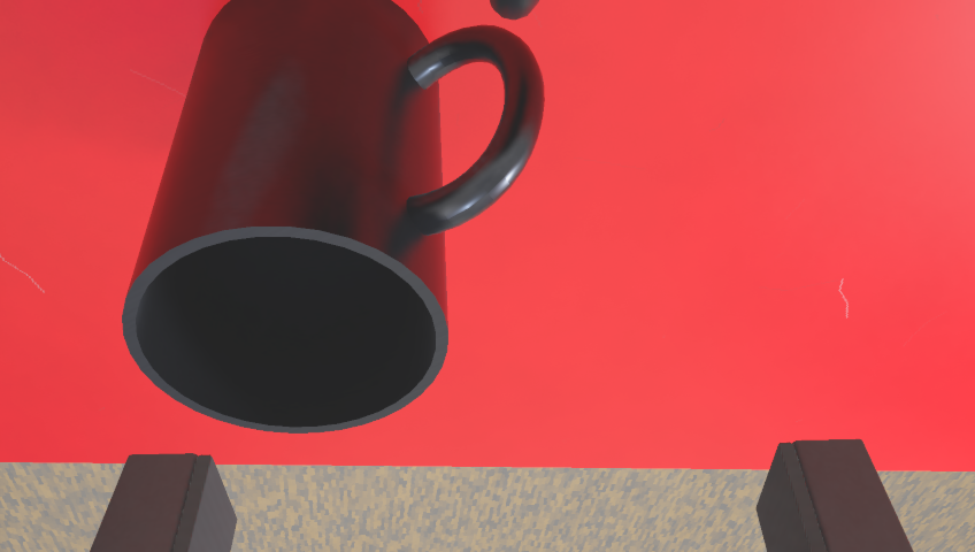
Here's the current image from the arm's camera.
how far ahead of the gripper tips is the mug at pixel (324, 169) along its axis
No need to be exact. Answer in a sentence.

The mug at pixel (324, 169) is 4 in ahead.

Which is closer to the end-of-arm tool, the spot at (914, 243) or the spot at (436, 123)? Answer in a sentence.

The spot at (436, 123) is nearer.

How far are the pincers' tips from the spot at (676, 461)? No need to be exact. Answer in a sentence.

The gap is 14 in.

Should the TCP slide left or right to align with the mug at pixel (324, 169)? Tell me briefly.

Easy: left.

